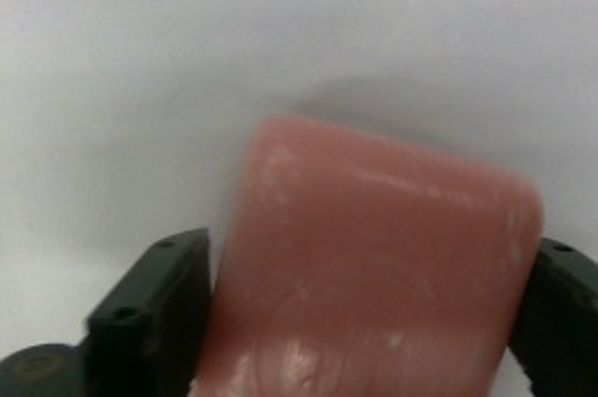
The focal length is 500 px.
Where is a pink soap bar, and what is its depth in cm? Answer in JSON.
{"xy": [384, 238], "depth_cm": 7.1}
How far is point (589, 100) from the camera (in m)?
0.108
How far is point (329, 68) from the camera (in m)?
0.107
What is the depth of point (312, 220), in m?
0.071
